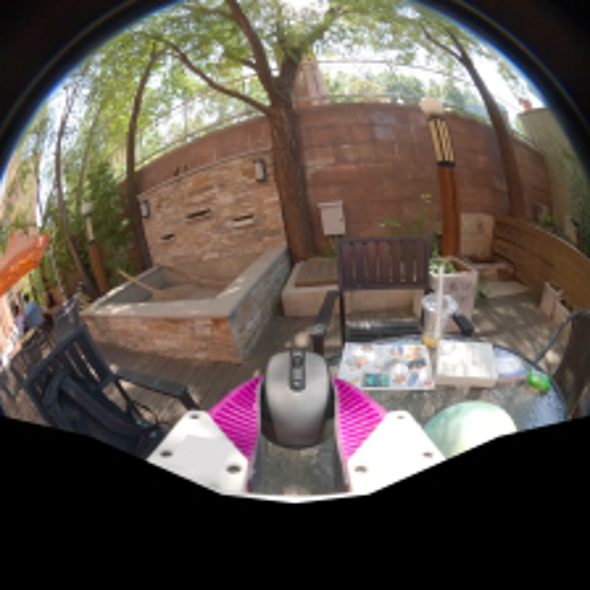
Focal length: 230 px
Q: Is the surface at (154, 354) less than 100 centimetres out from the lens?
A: No.
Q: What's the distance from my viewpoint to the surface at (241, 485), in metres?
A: ~0.068 metres.
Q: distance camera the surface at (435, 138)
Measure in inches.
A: ~55.5 inches.
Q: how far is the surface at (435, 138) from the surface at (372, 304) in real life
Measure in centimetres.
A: ~178.3 centimetres.
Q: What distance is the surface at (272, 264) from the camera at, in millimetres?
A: ~2476 millimetres.
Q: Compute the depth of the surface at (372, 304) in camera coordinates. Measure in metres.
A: ~2.185 metres.
